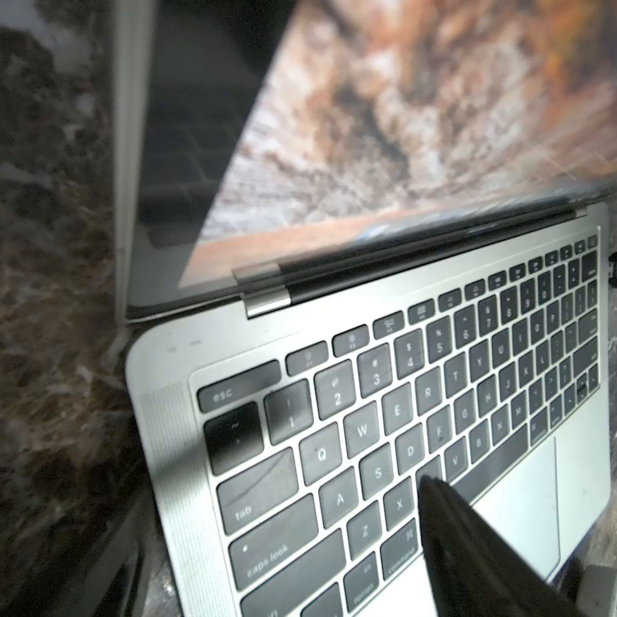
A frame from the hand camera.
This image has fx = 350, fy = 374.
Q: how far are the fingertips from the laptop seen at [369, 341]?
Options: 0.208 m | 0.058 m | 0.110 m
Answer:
0.058 m
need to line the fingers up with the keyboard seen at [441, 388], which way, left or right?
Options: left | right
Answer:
right
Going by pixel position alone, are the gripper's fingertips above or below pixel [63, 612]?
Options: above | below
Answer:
above
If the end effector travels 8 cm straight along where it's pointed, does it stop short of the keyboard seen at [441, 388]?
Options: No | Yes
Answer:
No
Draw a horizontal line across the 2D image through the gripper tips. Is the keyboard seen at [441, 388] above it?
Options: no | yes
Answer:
yes
